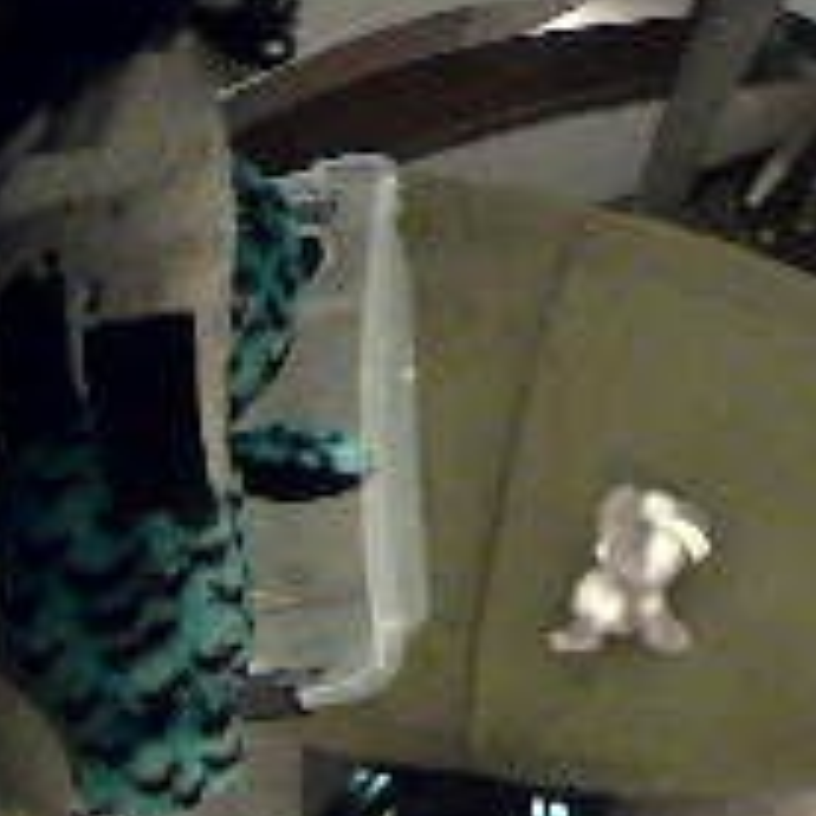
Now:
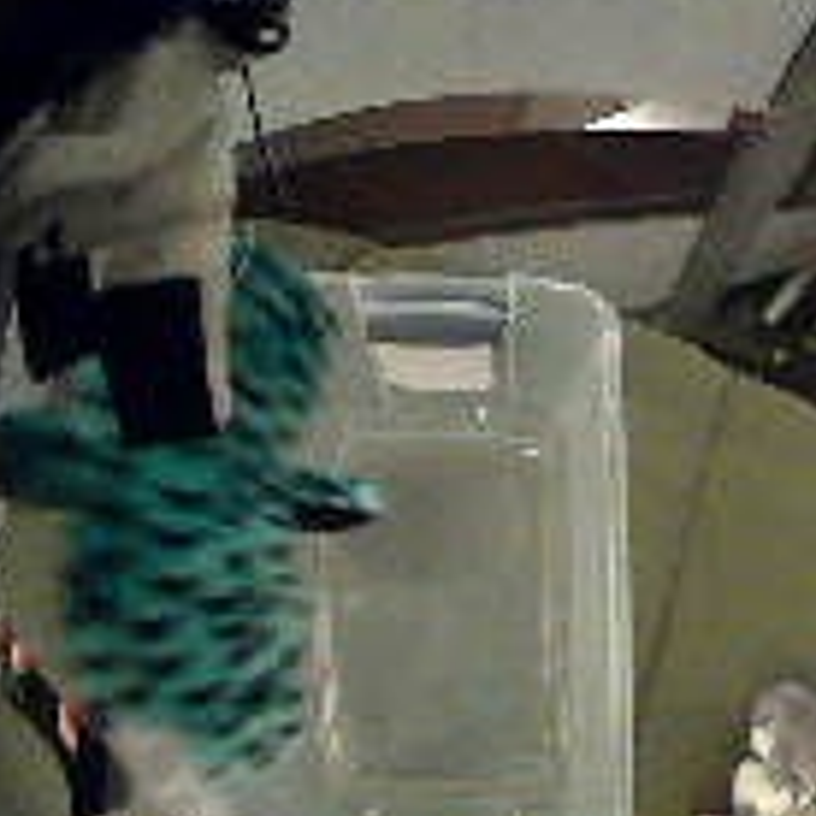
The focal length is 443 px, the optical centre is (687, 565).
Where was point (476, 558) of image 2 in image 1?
[340, 404]
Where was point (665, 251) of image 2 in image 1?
[628, 138]
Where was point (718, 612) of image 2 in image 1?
[566, 426]
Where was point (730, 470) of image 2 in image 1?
[580, 292]
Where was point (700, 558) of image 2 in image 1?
[546, 377]
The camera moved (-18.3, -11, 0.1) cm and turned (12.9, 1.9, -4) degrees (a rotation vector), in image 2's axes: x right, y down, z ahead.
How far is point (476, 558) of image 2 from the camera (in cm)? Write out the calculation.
Same point in image 1: (340, 404)
Lens distortion: too large to triangulate
Estimated depth: about 42.1 cm
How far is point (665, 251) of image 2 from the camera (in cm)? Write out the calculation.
Same point in image 1: (628, 138)
Lens distortion: too large to triangulate
Estimated depth: about 365.8 cm
